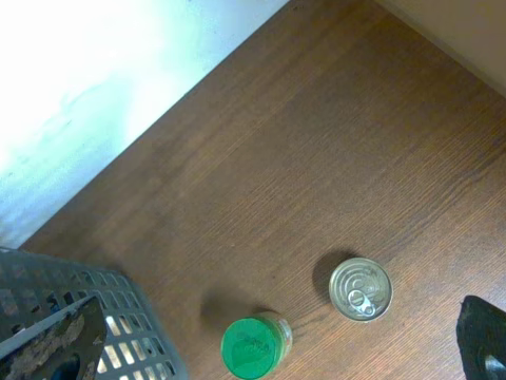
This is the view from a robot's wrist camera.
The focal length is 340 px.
Shift needed to aim at the green-lidded jar located at (257, 341), excluding any forward motion in inches?
1.2 inches to the left, 9.5 inches down
What is the depth gap between the gripper fingertips and the small round metal can located at (361, 285), along the approach direction only in inches?
10.2 inches
How far is it, along the gripper's heading, from the fingertips to the green-lidded jar located at (257, 341) in inches?
8.0 inches
How big is the sideways gap from the hand to the small round metal can located at (361, 285), and which way in inches?
3.6 inches to the right
